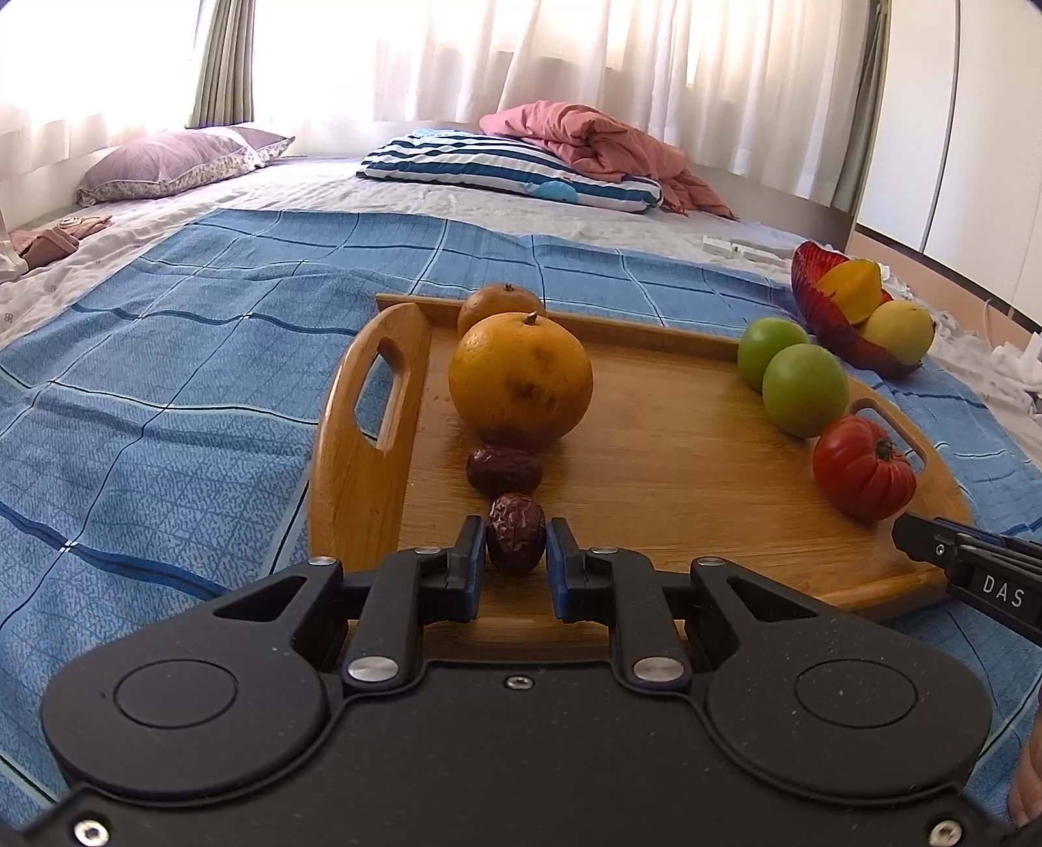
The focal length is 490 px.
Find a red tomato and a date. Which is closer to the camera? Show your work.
Red tomato: pixel (863, 468), depth ≈ 20.7 cm
Date: pixel (515, 533), depth ≈ 15.3 cm
Depths: 15.3 < 20.7
Answer: date
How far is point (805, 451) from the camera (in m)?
0.273
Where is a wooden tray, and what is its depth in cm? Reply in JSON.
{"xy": [665, 457], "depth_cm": 24.8}
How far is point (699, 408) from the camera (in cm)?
29.6
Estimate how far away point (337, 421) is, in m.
0.179
